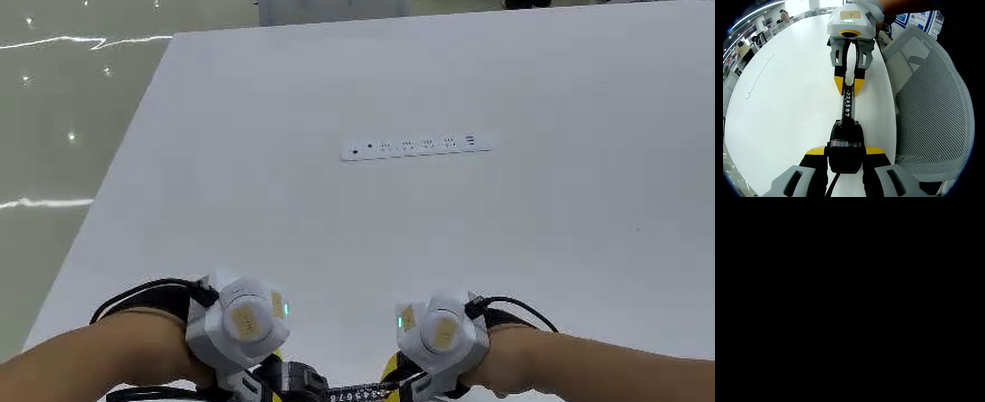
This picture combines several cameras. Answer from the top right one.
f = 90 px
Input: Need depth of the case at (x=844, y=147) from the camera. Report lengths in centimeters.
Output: Around 8.8 cm.
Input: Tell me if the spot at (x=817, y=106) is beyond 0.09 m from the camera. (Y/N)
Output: Y
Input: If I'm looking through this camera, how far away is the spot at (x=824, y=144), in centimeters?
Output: 16.6 cm or so.
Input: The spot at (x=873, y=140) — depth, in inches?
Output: Somewhere near 6.8 in.
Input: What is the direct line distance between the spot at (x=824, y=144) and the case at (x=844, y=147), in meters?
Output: Around 0.100 m, point to point.
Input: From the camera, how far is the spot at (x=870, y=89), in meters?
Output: It's about 0.223 m away.
